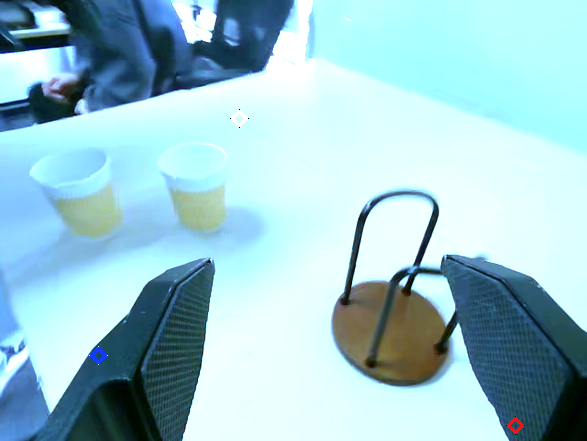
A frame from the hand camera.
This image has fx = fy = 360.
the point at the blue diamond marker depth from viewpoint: 0.064 m
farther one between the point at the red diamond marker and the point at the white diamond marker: the point at the white diamond marker
